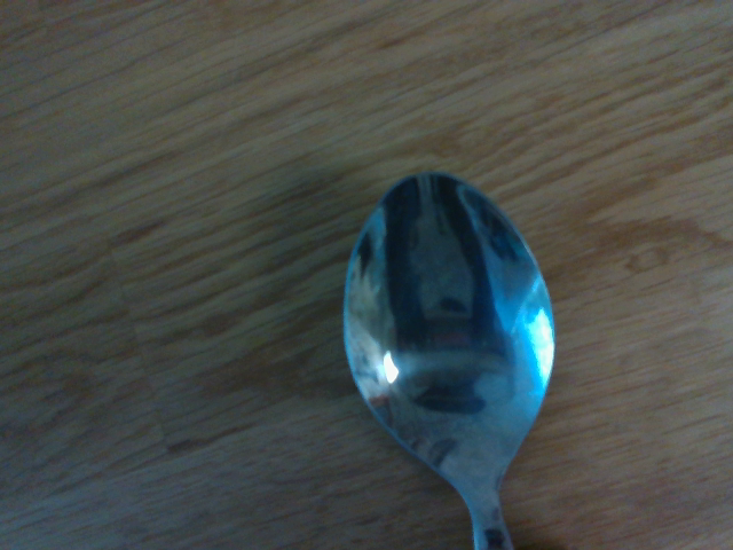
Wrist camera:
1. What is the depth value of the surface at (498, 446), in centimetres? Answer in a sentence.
Looking through the camera, the surface at (498, 446) is about 13.8 cm away.
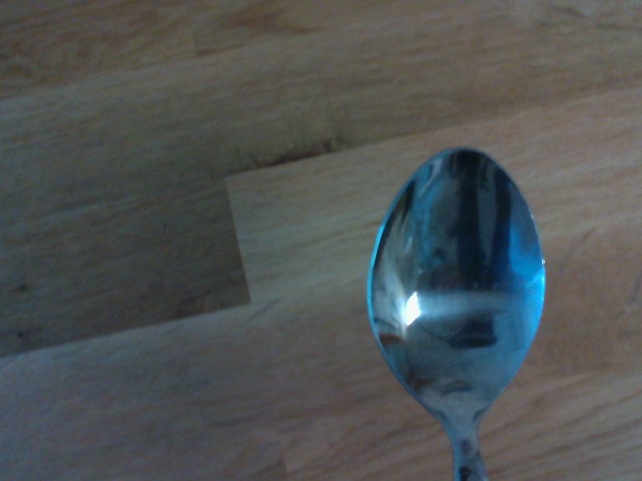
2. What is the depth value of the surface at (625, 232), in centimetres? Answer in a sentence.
Looking through the camera, the surface at (625, 232) is about 21.7 cm away.
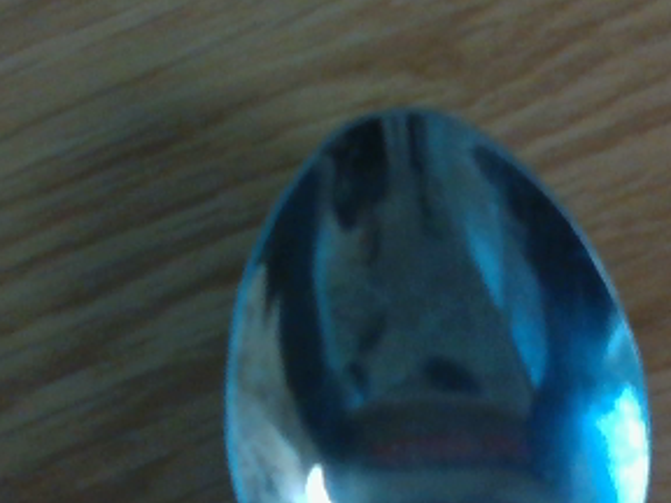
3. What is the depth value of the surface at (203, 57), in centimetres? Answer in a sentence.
Looking through the camera, the surface at (203, 57) is about 16.1 cm away.
